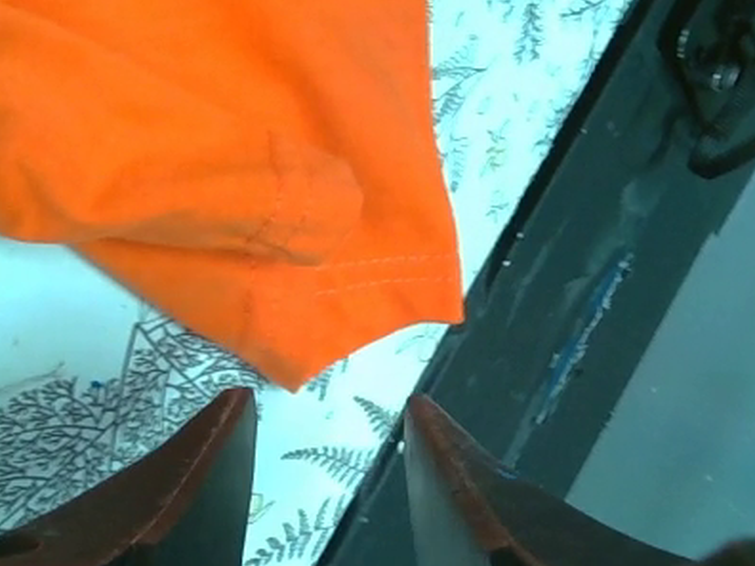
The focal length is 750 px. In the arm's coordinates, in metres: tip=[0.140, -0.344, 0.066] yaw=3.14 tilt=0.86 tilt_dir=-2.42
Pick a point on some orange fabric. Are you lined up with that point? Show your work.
Orange fabric: at (151, 63)
Going straight down, the gripper lands at: (212, 348)
Error right in the image: about -0.012 m
Error up in the image: about 0.066 m
Image right, in the arm's axes = (cos(yaw), sin(yaw)) = (cos(3.14), sin(3.14)) = (-1.000, 0.002)
Image up, in the arm's axes = (-sin(yaw), cos(yaw)) = (-0.002, -1.000)
Move = error right * image right + error up * image up = -0.012 * (-1.000, 0.002) + 0.066 * (-0.002, -1.000) = (0.012, -0.066) m
Goal = tip + move = (0.140, -0.344) + (0.012, -0.066) = (0.152, -0.410) m
Distance to move = sqrt(0.012^2 + (-0.066)^2) = 0.067 m
Lined up (within 0.02 m)? 0.067 >= 0.02, so no
